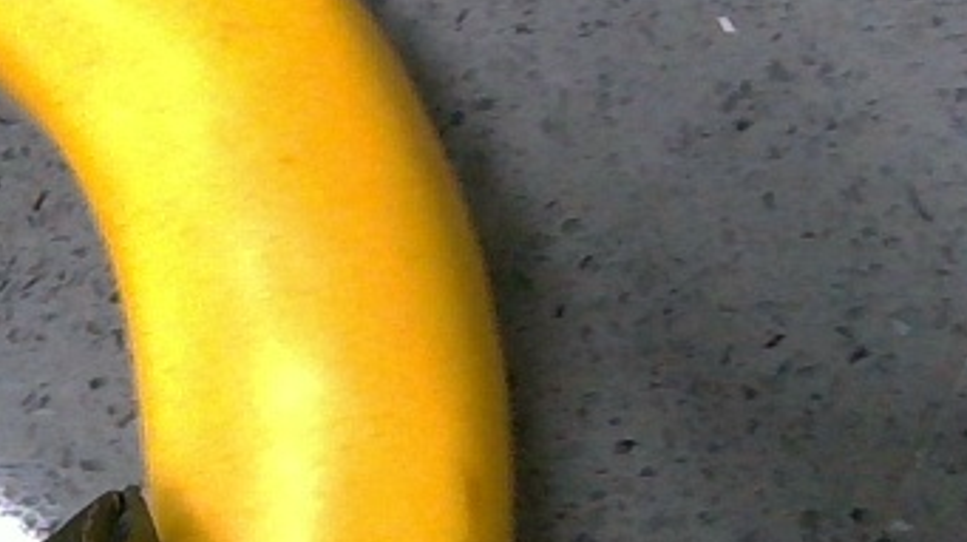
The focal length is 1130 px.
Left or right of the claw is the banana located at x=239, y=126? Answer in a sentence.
For the banana located at x=239, y=126, it's left.
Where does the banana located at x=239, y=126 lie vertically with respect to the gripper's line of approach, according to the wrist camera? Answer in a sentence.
Offset is 0.9 inches up.
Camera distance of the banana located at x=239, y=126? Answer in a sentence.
The banana located at x=239, y=126 sits about 4.6 inches away.
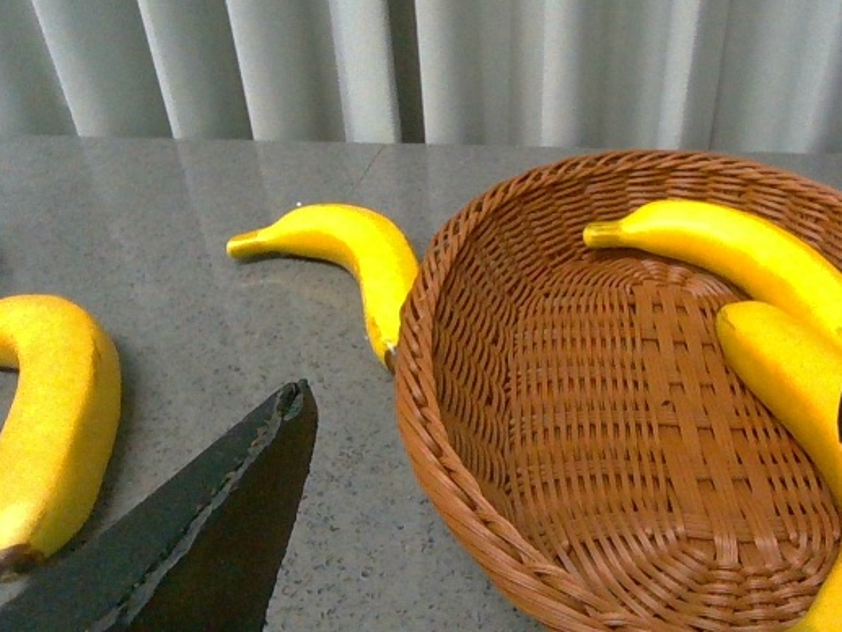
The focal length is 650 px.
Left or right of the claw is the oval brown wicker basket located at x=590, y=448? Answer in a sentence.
For the oval brown wicker basket, it's right.
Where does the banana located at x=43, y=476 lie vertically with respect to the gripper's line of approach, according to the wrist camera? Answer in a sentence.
Offset is 5.1 inches down.
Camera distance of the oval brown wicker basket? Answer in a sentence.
The oval brown wicker basket sits about 11.1 inches away.
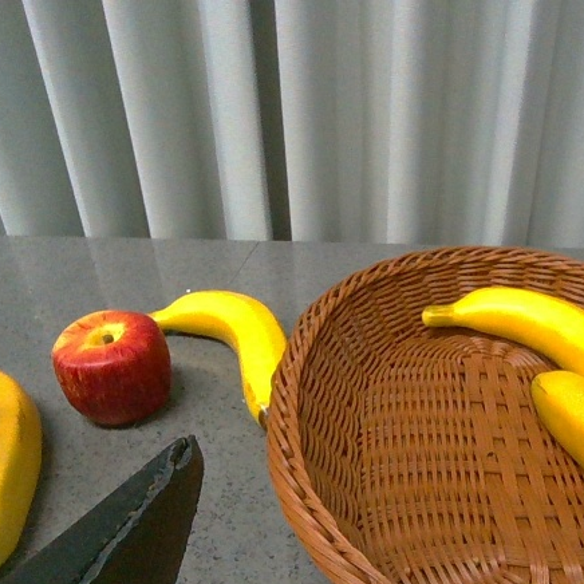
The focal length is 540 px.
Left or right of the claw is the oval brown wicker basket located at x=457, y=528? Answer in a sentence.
For the oval brown wicker basket, it's right.
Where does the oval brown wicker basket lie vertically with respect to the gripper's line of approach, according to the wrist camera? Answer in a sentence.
Offset is 5.8 inches down.
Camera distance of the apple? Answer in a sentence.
The apple sits about 12.8 inches away.
